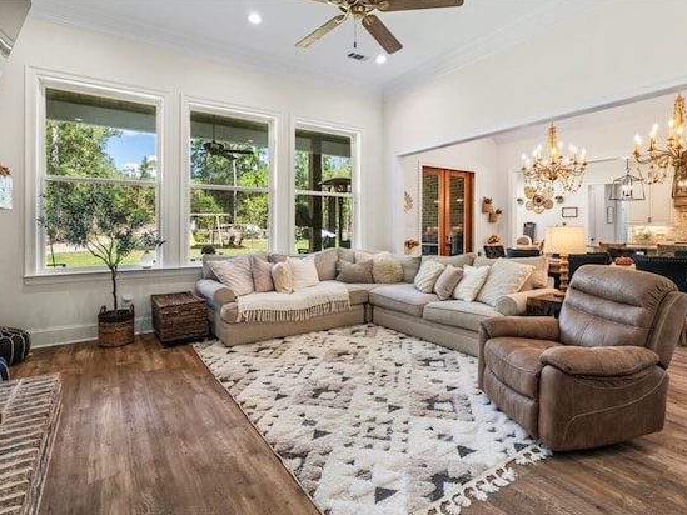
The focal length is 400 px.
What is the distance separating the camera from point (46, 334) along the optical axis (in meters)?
4.35

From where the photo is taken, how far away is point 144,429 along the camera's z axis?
99.6 inches

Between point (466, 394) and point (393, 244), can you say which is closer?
point (466, 394)

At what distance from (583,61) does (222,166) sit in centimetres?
430

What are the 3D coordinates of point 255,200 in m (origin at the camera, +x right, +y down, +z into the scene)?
(-1.21, -0.79, 5.68)

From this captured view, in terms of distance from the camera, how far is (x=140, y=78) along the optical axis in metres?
4.77

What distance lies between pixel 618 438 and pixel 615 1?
12.4 feet

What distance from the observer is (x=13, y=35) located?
292 cm

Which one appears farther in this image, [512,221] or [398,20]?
[512,221]

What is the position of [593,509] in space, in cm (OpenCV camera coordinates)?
(110, 111, 174)

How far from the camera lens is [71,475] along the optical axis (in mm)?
2049

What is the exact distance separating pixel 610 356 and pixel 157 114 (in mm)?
5156

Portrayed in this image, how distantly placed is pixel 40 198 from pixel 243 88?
2702 mm

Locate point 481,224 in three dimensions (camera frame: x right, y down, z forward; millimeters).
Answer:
(2981, -714, 8679)

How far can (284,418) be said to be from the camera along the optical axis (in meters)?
2.63

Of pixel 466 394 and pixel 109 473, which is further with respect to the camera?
pixel 466 394

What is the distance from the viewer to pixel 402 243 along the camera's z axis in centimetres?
676

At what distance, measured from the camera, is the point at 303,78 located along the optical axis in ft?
19.3

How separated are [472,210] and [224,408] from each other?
704 centimetres

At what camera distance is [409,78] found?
6060mm

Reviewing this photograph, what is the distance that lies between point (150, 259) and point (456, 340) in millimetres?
3667

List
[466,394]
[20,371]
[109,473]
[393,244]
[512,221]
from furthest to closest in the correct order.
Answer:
[512,221]
[393,244]
[20,371]
[466,394]
[109,473]

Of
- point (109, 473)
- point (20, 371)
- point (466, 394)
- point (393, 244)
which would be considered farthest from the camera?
point (393, 244)
